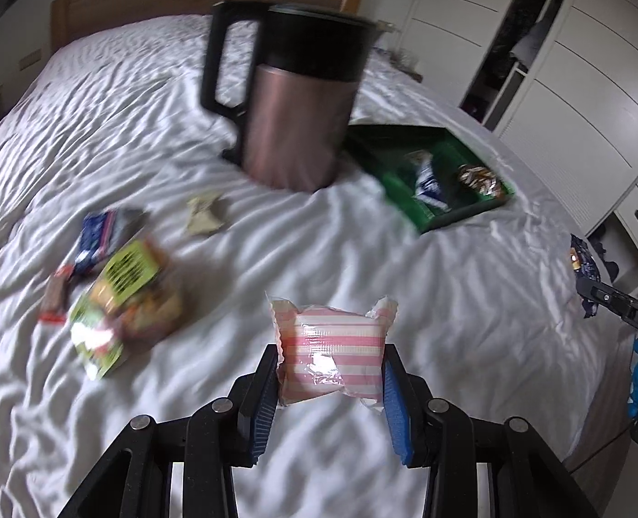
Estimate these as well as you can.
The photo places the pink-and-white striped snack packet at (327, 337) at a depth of 4.1in.
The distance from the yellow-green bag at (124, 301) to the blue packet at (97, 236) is 4.1in.
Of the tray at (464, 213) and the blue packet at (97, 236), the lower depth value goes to the blue packet.
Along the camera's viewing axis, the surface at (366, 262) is 11.1in out.
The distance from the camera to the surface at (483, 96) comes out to 63.9in.
